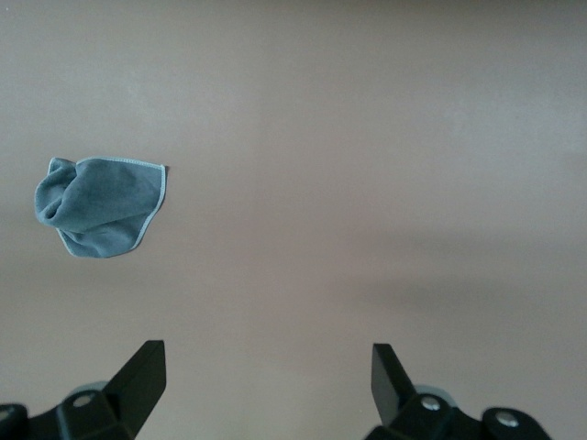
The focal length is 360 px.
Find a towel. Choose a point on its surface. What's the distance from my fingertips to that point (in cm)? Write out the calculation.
Where the fingertips would meet: at (272, 350), depth ≈ 16.4 cm
Towel: at (101, 202), depth ≈ 52.4 cm
Ahead = object depth - fingertip depth = 52.4 - 16.4 = 36.0 cm
Right of the fingertips ≈ -27.8 cm
Down from the fingertips ≈ -8.9 cm
Total distance = √(ahead² + right² + down²) = √(36.0² + (-27.8)² + (-8.9)²) = 46.3 cm
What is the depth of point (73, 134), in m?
0.544
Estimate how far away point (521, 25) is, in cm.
50.3
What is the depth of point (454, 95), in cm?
52.3
